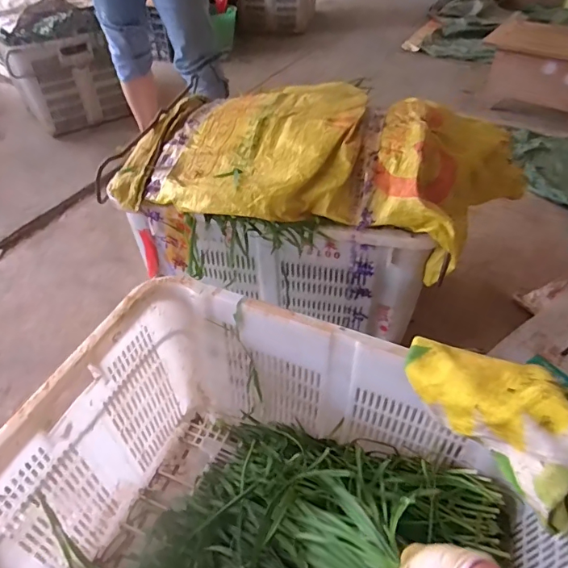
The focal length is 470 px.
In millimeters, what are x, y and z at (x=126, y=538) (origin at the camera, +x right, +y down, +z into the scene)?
(-278, 449, 822)

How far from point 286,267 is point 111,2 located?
873mm

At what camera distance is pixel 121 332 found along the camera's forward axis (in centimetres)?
70.6

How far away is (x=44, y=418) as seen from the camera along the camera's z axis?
0.61 m

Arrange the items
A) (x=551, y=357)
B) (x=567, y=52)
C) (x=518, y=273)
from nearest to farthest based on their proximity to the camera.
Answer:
(x=551, y=357) < (x=518, y=273) < (x=567, y=52)

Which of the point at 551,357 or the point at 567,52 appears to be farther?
the point at 567,52

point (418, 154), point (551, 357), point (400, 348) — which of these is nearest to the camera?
point (400, 348)

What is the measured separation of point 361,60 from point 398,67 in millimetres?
205

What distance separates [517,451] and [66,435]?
59.1 centimetres

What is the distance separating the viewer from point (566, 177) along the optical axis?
5.322ft

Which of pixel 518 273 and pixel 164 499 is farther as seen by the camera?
pixel 518 273

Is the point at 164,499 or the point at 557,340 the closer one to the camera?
the point at 164,499

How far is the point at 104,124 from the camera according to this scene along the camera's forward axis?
203.9 cm

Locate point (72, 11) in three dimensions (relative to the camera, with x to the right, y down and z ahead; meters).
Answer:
(-0.781, -1.004, 1.719)

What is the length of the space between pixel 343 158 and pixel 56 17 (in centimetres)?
149.3

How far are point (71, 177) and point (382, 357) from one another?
4.838 ft

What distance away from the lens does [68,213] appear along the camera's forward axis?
1554 mm

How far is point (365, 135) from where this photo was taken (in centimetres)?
88.3

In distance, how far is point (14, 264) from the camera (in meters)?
1.38

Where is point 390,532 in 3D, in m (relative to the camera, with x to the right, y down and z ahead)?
(0.136, 0.316, 0.592)

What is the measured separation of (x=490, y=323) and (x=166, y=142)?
2.860 feet

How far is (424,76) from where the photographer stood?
2.33 metres

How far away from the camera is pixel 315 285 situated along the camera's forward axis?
0.97 metres
